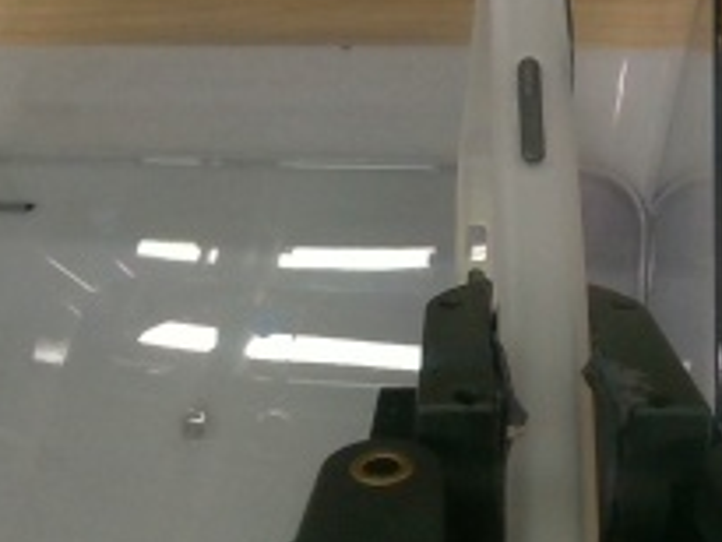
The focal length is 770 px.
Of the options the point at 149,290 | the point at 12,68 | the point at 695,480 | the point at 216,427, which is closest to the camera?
the point at 695,480

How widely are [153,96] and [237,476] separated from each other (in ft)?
0.430

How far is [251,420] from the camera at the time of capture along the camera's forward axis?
0.203 metres

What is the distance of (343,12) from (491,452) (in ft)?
0.680

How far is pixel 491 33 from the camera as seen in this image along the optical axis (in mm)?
129

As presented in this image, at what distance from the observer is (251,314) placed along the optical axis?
217 mm

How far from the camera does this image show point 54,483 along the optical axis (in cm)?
20.9

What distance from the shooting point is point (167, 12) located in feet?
0.918

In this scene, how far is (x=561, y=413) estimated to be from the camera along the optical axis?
87 millimetres

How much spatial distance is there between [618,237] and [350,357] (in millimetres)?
78

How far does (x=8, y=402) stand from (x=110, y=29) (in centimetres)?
13.7

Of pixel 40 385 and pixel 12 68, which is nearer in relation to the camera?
pixel 40 385

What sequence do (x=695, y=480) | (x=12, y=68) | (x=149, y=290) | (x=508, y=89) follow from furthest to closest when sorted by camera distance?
(x=12, y=68), (x=149, y=290), (x=508, y=89), (x=695, y=480)

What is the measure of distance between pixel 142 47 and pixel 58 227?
2.69 inches

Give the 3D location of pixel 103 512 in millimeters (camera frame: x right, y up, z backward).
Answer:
(-65, -62, -202)

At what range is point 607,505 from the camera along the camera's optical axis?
0.078 m

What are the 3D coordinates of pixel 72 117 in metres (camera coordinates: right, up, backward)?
(-0.093, 0.050, -0.265)

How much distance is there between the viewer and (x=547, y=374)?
3.55 inches

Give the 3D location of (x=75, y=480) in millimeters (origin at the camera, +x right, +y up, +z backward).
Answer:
(-74, -55, -208)

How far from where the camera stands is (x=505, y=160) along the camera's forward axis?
0.111 m

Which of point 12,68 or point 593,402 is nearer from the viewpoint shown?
point 593,402

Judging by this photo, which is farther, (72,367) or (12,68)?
(12,68)

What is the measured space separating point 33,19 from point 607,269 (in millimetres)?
224
